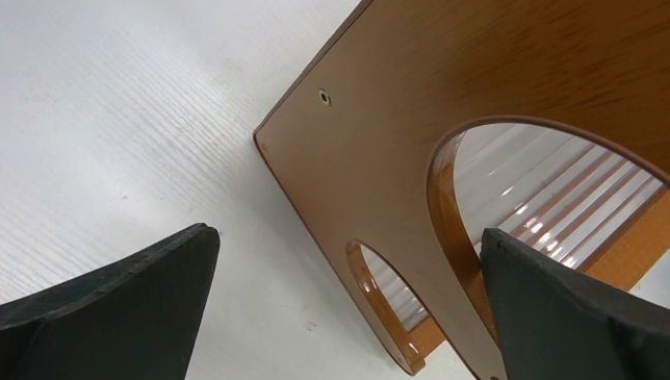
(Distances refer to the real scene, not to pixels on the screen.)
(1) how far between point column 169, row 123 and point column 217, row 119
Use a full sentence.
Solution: The actual distance between point column 169, row 123 and point column 217, row 119 is close to 30 millimeters.
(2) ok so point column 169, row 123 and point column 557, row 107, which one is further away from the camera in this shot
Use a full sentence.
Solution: Ranking point column 169, row 123 and point column 557, row 107 by depth, the farther comes out as point column 169, row 123.
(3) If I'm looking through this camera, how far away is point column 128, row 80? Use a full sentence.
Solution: The depth of point column 128, row 80 is 282 millimeters.
